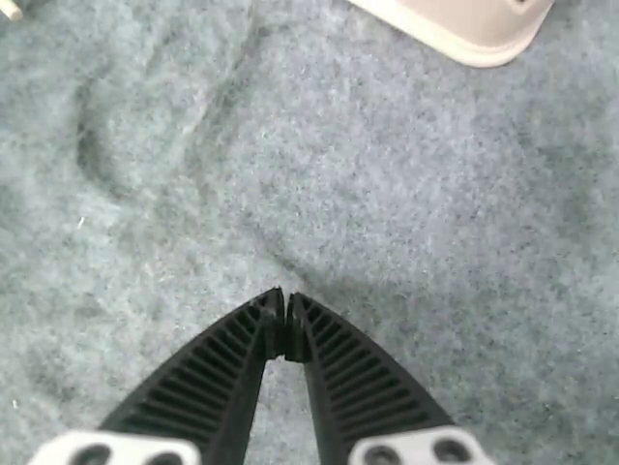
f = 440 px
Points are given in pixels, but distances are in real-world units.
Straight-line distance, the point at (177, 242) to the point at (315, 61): 0.08 meters.
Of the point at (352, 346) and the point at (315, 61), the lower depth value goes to the point at (352, 346).
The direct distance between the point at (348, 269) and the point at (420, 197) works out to 0.03 meters.
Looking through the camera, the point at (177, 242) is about 0.14 meters away.
